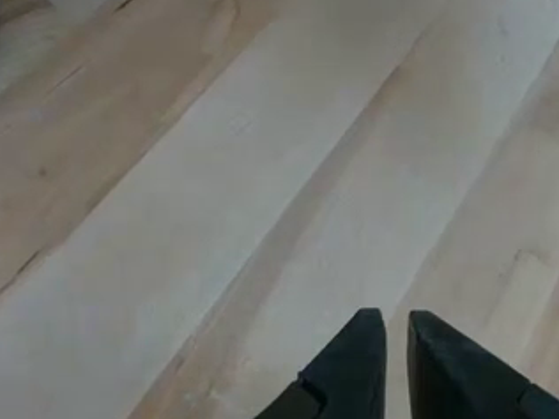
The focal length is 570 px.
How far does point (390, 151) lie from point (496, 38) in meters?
0.07

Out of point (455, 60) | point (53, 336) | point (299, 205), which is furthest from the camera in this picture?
point (455, 60)

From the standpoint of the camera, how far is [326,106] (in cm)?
19.3

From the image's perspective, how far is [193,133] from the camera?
0.18 m

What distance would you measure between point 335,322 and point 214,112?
76 mm

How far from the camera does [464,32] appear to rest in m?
0.21

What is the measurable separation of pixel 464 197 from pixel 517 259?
2.8 centimetres

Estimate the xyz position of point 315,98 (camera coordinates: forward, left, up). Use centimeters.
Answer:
(19.3, -1.3, 3.7)

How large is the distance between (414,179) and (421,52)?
51 mm

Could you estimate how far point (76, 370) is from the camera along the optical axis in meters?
0.15

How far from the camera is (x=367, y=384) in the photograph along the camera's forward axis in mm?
71

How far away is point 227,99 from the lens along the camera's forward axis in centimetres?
18.7

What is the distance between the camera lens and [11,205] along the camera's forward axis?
16.6 cm

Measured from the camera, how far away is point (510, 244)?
18.8 cm

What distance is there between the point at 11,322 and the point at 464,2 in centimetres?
18.9

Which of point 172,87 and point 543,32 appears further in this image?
point 543,32

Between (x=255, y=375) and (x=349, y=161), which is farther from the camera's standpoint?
(x=349, y=161)

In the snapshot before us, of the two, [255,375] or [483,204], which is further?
[483,204]

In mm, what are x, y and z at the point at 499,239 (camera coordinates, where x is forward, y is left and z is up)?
(188, -75, -10)

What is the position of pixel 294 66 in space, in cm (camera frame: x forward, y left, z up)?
(19.6, -0.6, 4.8)

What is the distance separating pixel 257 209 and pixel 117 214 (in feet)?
0.13

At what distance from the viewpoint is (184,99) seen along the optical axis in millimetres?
185

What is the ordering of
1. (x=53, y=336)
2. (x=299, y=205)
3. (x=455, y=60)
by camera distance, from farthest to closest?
(x=455, y=60)
(x=299, y=205)
(x=53, y=336)
